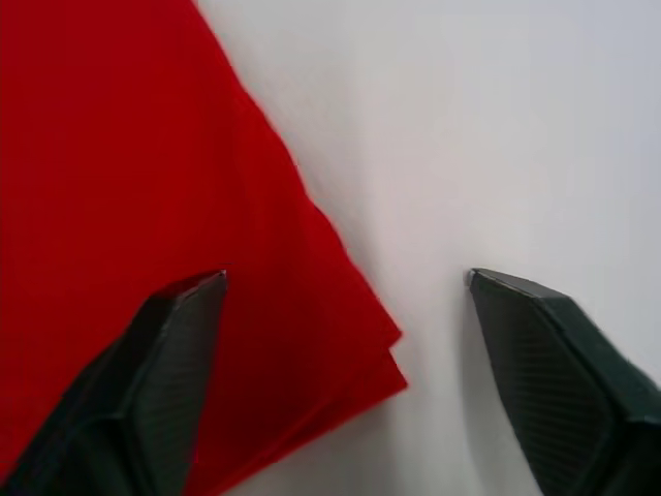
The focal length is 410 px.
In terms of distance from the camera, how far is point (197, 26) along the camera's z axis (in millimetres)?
117

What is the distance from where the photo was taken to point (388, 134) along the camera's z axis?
0.389 ft

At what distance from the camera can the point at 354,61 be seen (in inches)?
4.92

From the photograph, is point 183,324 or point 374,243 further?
point 374,243

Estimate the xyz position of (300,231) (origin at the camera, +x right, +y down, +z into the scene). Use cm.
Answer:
(-0.7, -0.3, 9.9)

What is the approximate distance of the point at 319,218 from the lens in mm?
103

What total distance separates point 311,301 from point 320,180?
1.50 inches

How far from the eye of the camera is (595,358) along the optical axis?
0.061m

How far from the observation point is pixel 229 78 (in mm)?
111

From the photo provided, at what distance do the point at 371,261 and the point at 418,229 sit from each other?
1.5cm

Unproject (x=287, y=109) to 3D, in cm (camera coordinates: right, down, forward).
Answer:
(-1.3, -4.1, 12.2)

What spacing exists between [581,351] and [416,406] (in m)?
0.043

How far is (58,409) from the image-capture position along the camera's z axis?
59 mm

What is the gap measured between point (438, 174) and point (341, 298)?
0.047m

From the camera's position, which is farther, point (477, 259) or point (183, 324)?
point (477, 259)

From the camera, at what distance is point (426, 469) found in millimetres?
91

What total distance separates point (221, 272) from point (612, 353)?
77mm

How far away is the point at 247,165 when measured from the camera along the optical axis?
105mm

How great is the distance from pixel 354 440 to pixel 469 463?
0.026 m

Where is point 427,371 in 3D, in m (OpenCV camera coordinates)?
(0.023, 0.030, 0.096)
